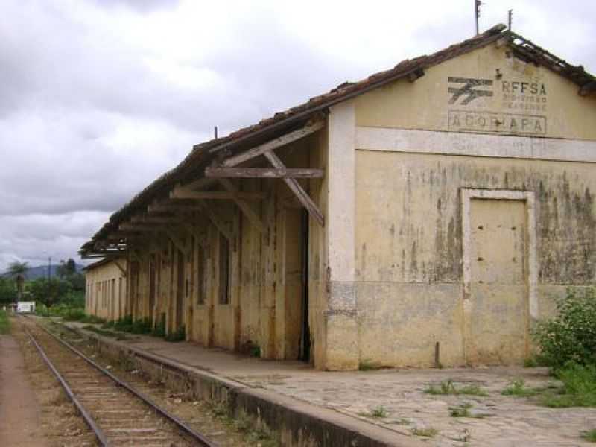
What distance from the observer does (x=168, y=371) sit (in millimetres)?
14422

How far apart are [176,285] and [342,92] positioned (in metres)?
14.4

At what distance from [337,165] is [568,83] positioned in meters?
4.51

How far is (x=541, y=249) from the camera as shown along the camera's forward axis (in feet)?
44.7

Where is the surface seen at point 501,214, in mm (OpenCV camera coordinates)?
(3340, -153, 13570)

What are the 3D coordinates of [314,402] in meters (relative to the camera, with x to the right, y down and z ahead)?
(0.17, 1.87, 8.59)

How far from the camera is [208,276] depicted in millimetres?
20656

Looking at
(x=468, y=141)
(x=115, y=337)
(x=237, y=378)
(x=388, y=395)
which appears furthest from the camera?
(x=115, y=337)

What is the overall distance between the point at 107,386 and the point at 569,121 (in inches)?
370

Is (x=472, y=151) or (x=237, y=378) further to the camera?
(x=472, y=151)

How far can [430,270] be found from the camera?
13.1m

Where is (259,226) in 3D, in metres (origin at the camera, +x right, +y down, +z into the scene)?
(-0.71, 0.05, 15.20)

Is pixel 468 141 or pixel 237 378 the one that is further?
pixel 468 141

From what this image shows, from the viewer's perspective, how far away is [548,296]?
1355 centimetres

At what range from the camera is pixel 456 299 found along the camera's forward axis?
43.0 feet

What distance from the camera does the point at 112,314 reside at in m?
43.2

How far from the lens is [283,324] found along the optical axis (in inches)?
575

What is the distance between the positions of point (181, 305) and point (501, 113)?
552 inches

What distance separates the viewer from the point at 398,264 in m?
12.9

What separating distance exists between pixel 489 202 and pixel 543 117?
1778 mm

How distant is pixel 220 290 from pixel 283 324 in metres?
5.28

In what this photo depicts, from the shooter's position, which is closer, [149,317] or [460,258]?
[460,258]

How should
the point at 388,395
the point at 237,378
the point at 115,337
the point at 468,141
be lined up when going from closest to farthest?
1. the point at 388,395
2. the point at 237,378
3. the point at 468,141
4. the point at 115,337
